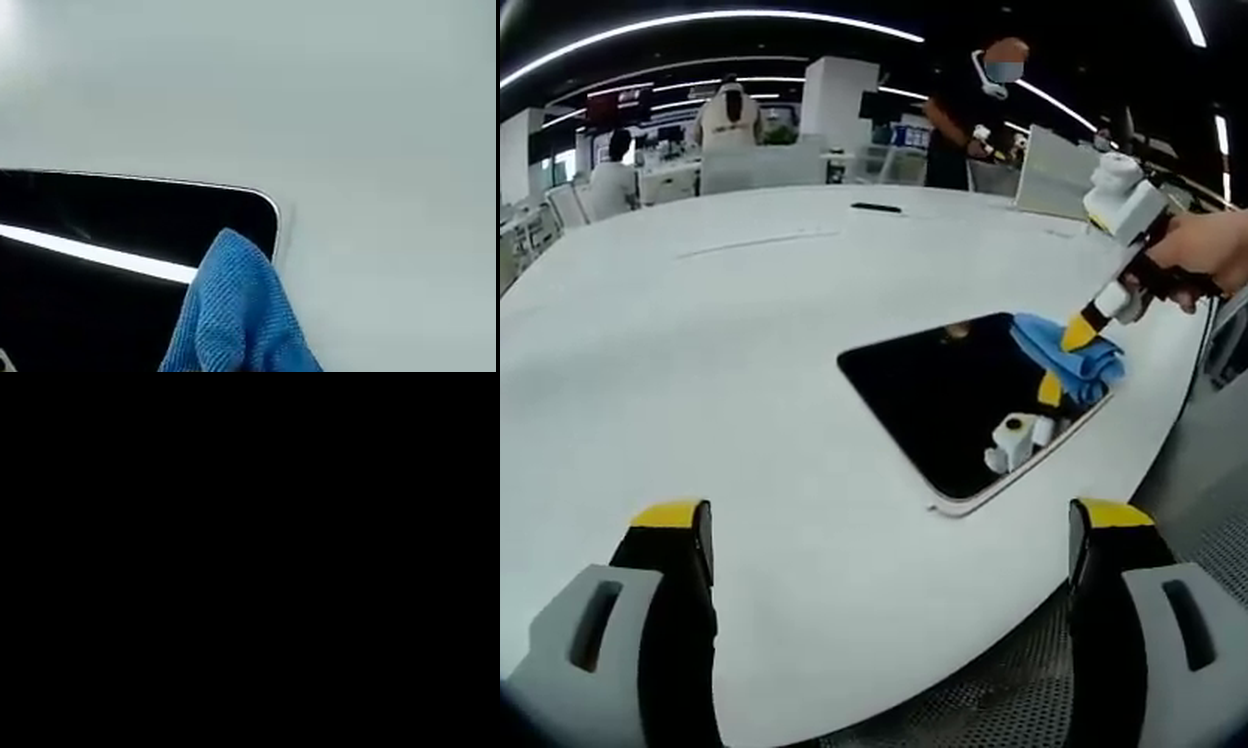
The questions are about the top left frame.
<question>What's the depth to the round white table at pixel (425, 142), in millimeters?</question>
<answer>Around 179 mm.</answer>
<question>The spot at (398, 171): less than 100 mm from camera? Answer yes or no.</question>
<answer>No.</answer>
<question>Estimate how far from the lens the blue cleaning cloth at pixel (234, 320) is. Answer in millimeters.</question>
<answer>Around 94 mm.</answer>
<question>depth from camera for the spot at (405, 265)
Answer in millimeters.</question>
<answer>Around 144 mm.</answer>
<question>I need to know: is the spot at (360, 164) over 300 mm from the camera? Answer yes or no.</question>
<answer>No.</answer>
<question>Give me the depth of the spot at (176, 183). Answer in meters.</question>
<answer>Around 0.167 m.</answer>
